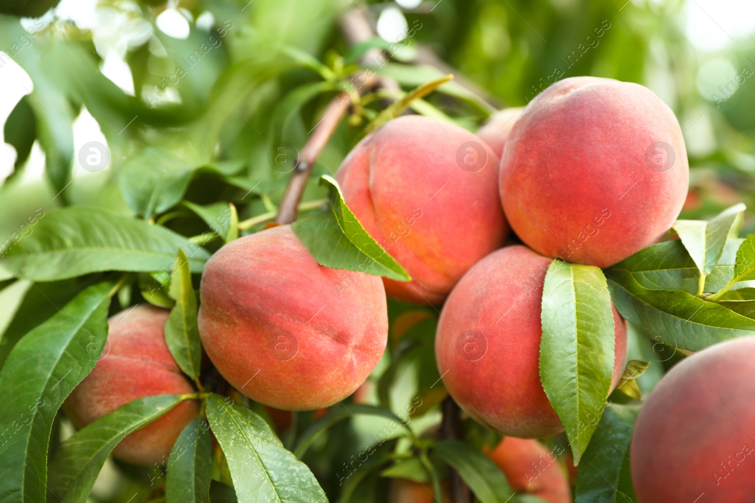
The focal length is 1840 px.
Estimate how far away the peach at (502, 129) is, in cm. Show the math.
Endpoints: (522, 107), (498, 157)
Real size ≈ 2.2 cm
Size in the image = √((522 − 498)² + (157 − 107)²) = 55 px
Distance from the camera = focal length × real size / size in the image = 1840 × 2.2 / 55 = 73.6 cm
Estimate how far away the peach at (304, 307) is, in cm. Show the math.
Endpoints: (198, 317), (387, 317)
Real size ≈ 6.7 cm
Size in the image = 387 − 198 = 189 px
Distance from the camera = focal length × real size / size in the image = 1840 × 6.7 / 189 = 65.2 cm
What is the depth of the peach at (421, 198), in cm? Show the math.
Endpoints: (369, 134), (445, 297)
Real size ≈ 6.8 cm
Size in the image = √((445 − 369)² + (297 − 134)²) = 180 px
Distance from the camera = focal length × real size / size in the image = 1840 × 6.8 / 180 = 69.5 cm
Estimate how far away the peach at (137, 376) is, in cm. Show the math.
Endpoints: (149, 304), (83, 426)
Real size ≈ 5.1 cm
Size in the image = √((149 − 83)² + (426 − 304)²) = 139 px
Distance from the camera = focal length × real size / size in the image = 1840 × 5.1 / 139 = 67.5 cm
